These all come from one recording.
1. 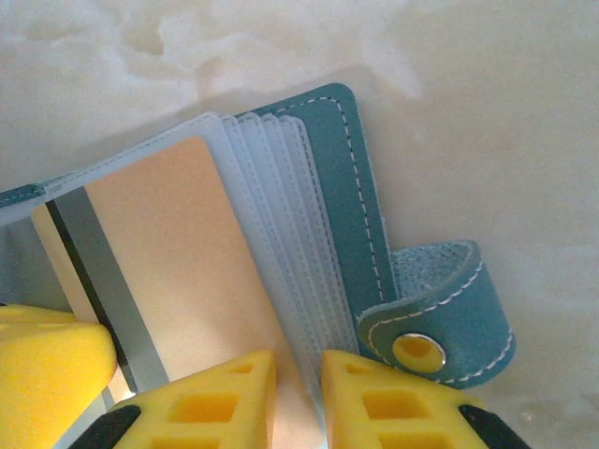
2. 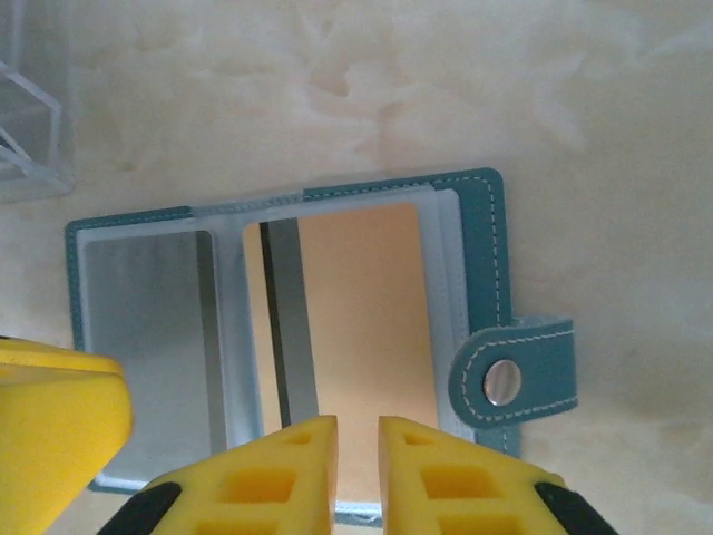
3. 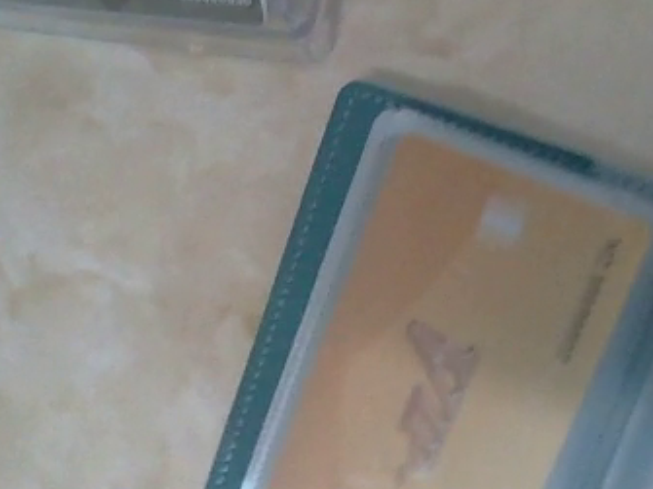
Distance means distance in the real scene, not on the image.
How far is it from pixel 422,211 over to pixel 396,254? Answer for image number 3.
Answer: 0.01 meters
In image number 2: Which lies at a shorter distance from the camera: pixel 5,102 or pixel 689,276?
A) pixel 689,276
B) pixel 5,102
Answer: A
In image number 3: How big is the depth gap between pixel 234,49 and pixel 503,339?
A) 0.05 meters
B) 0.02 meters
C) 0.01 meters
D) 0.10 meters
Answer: A
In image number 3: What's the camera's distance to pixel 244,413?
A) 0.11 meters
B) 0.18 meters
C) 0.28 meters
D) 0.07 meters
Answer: B
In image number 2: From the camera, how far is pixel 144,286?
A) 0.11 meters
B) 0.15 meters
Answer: B
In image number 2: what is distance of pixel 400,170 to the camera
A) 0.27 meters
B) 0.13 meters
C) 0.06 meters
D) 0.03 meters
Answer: B
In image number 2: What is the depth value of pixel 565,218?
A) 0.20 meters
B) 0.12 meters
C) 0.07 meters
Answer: B
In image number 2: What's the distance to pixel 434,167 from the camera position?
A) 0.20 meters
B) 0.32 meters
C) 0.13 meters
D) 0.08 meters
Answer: C
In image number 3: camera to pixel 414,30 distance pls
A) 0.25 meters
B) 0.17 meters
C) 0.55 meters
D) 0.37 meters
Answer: B
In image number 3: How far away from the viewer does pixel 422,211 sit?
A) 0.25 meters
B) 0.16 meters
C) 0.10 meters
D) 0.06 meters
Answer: B
